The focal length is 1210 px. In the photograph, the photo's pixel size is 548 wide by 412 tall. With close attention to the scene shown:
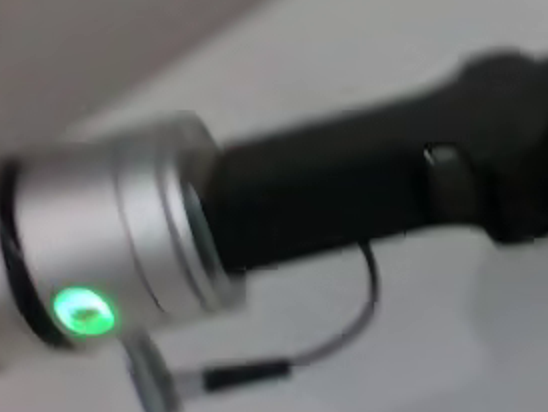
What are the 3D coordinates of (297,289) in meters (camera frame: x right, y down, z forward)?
(0.010, 0.036, 0.525)

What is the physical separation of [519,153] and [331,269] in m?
0.236

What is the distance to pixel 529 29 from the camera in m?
0.575

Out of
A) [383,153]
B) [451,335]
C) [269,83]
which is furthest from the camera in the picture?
[269,83]

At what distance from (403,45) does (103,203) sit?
335 millimetres

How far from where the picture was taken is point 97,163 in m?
0.316

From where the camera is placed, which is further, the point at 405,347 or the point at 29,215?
the point at 405,347

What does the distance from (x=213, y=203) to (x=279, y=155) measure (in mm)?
20

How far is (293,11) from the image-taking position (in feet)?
2.264

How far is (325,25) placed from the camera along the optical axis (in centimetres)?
66.4

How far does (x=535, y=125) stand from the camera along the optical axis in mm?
294

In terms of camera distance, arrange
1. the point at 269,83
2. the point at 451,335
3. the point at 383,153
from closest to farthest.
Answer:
the point at 383,153 < the point at 451,335 < the point at 269,83

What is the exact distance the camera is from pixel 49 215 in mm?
312

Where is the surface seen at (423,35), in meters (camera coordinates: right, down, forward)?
(0.076, -0.087, 0.613)

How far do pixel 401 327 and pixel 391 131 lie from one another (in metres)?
0.191

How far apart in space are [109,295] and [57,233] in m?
0.020

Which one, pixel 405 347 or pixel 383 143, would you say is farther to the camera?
pixel 405 347

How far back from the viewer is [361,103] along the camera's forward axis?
59.9cm

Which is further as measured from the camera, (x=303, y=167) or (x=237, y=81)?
(x=237, y=81)

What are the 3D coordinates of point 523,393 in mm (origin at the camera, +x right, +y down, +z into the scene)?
(89, 67, 427)

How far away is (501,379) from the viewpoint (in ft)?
1.432

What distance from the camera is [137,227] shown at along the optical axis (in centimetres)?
30.7

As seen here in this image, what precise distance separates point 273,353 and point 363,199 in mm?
212
